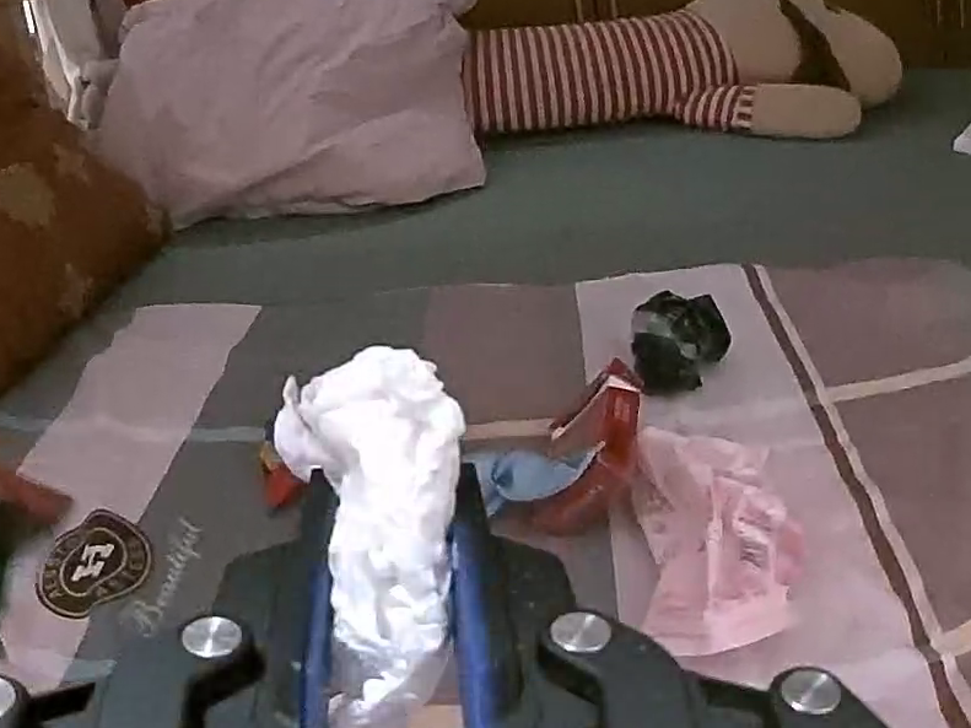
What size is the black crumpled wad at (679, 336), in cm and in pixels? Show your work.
Real size ~ 6.2 cm
Edge pixels: (679, 294), (681, 391)
Size in the image = sqrt((681 - 679)**2 + (391 - 294)**2) = 97 px
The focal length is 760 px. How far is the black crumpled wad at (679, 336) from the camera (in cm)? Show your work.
Depth = focal length * real size / size in the image = 760 * 6.2 / 97 = 48.6 cm
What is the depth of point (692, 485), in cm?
32.8
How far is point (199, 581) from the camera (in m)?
0.384
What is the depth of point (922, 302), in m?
0.478
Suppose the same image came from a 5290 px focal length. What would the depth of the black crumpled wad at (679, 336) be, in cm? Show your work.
Depth = focal length * real size / size in the image = 5290 * 6.2 / 97 = 338.1 cm
